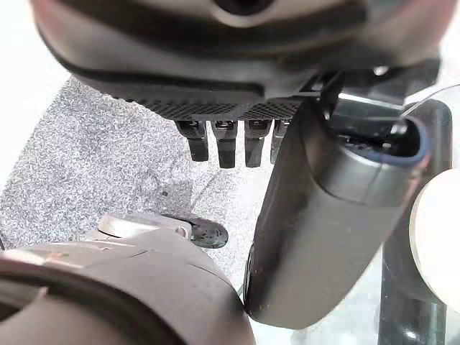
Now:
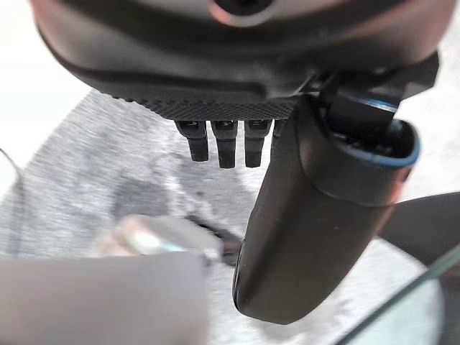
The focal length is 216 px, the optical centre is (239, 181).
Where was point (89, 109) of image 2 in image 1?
[51, 147]
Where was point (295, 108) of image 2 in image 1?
on the gripper
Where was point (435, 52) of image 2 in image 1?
on the gripper
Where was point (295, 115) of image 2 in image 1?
on the gripper
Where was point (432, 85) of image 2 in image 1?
on the gripper
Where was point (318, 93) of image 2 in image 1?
on the gripper
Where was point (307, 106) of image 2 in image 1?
on the gripper
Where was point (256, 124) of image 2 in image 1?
on the gripper
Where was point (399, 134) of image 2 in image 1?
on the gripper
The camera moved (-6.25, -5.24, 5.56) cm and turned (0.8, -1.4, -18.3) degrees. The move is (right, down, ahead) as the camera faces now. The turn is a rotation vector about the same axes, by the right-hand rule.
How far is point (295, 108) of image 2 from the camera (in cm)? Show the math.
In image 1: it moves with the camera, so can't triangulate
Estimated depth ≈ 6.5 cm
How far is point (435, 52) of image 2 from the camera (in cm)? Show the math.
In image 1: it moves with the camera, so can't triangulate
Estimated depth ≈ 4.6 cm
